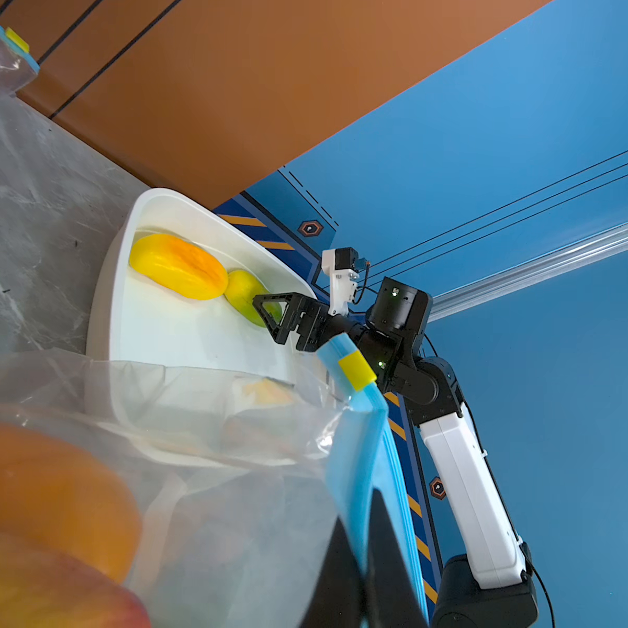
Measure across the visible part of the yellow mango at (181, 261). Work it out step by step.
Real size ≈ 6.0 cm
Opposite edges: (168, 288), (191, 243)
Size in pixels = √((191 - 168)² + (288 - 243)²) = 51 px
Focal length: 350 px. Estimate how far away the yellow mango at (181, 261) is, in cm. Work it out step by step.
Distance from the camera = focal length × real size / size in pixels = 350 × 6.0 / 51 = 41.2 cm
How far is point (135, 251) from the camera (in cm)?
39.1
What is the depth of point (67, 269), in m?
0.345
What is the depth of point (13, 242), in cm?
31.1
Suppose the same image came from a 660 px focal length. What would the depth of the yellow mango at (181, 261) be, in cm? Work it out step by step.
Distance from the camera = focal length × real size / size in pixels = 660 × 6.0 / 51 = 77.6 cm
